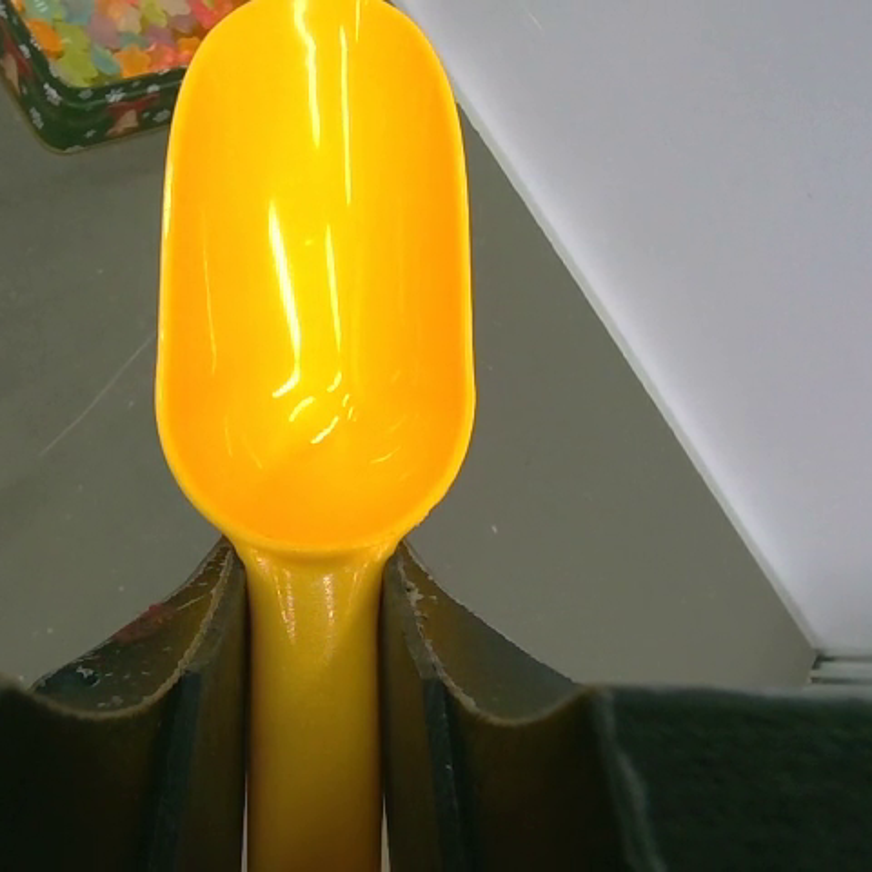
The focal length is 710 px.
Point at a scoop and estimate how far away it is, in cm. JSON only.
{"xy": [317, 273], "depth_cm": 14.5}
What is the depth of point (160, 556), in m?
0.373
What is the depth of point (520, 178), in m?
0.615
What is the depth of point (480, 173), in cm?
57.7
